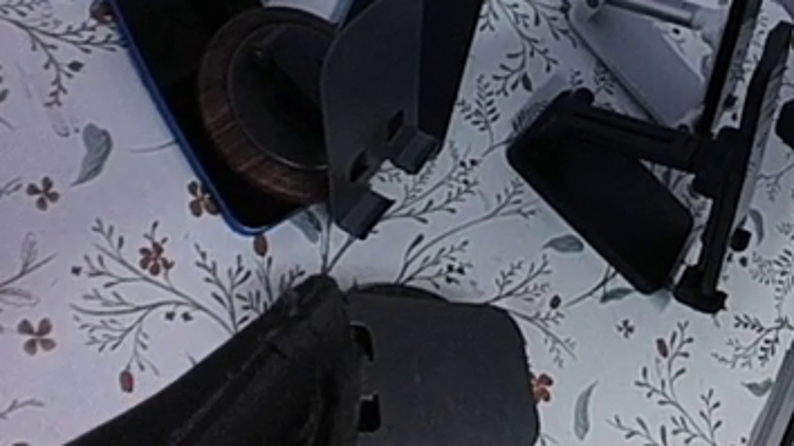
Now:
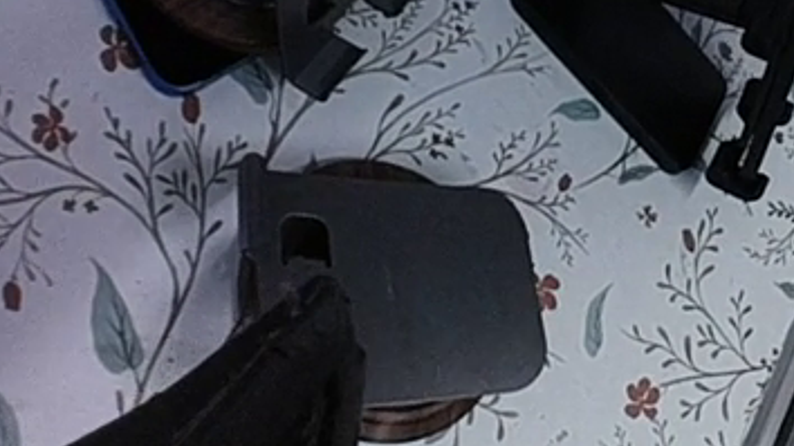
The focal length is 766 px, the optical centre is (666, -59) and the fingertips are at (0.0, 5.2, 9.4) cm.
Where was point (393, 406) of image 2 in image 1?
out of view
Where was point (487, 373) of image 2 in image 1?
[492, 443]
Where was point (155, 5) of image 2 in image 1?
[232, 168]
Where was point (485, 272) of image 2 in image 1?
[490, 367]
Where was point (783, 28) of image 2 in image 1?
[723, 174]
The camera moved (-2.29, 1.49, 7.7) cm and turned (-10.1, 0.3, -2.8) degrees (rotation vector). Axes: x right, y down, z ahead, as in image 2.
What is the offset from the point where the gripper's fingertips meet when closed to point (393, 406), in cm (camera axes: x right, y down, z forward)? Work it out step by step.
Match in image 1: out of view, so can't triangulate
Depth by eye ≈ 19.0 cm
Right of the camera ≈ -8.2 cm
Down from the camera ≈ 13.9 cm
From the fingertips = (right, down, depth) − fingertips = (-8.2, 13.9, 19.0) − (0.0, 5.2, 9.4) = (-8.2, 8.7, 9.6) cm
Is that point where the fingertips would close? no
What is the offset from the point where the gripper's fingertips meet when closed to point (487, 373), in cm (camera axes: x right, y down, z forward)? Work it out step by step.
Match in image 1: (492, 443)
Lens distortion: too large to triangulate
Depth by eye ≈ 20.0 cm
Right of the camera ≈ -5.3 cm
Down from the camera ≈ 12.9 cm
From the fingertips = (right, down, depth) − fingertips = (-5.3, 12.9, 20.0) − (0.0, 5.2, 9.4) = (-5.3, 7.7, 10.6) cm
Is that point where the fingertips would close? no
